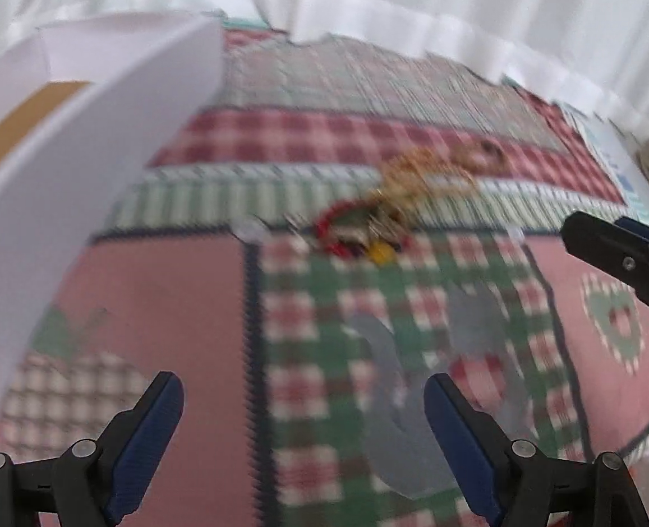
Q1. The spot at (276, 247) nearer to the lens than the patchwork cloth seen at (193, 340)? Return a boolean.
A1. False

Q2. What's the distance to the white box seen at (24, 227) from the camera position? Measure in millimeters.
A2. 142

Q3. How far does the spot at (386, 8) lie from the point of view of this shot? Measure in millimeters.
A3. 442

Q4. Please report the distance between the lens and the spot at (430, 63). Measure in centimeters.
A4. 49.7

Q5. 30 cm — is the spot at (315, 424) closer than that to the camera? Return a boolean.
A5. True

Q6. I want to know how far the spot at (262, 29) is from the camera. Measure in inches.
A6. 18.7

